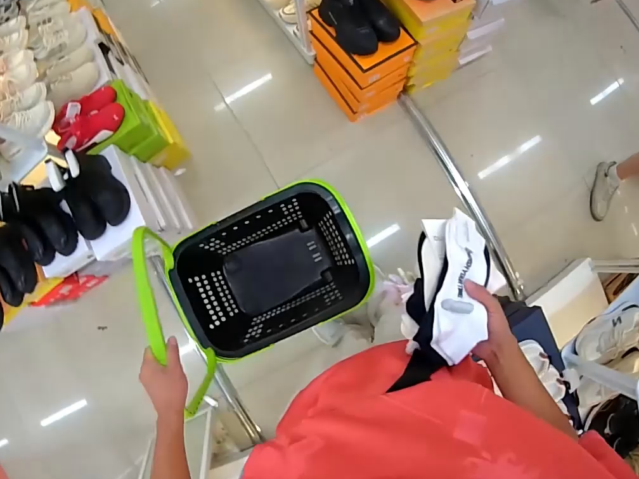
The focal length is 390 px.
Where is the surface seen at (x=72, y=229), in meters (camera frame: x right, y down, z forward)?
(-0.761, -0.039, 1.035)

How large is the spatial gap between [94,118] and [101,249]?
42.1 centimetres

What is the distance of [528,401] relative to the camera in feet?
1.396

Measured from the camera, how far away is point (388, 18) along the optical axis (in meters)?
0.998

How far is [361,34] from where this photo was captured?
0.999m

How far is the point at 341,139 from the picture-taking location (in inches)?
57.29

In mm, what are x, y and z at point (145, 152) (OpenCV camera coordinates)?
(-609, -317, 1260)

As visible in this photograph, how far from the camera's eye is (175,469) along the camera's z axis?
0.435m

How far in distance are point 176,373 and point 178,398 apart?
0.041 metres

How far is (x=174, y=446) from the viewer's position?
46.3cm

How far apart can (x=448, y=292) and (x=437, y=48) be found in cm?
101.8

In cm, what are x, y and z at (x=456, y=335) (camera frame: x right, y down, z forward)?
(17.8, 11.9, 46.6)

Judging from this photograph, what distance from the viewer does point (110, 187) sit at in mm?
1039

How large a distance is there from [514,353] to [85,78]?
4.612 ft

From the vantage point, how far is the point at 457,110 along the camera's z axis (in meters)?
1.670

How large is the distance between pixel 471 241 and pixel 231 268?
102.1 centimetres

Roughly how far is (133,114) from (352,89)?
741 millimetres

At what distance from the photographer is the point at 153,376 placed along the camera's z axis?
50.4 centimetres
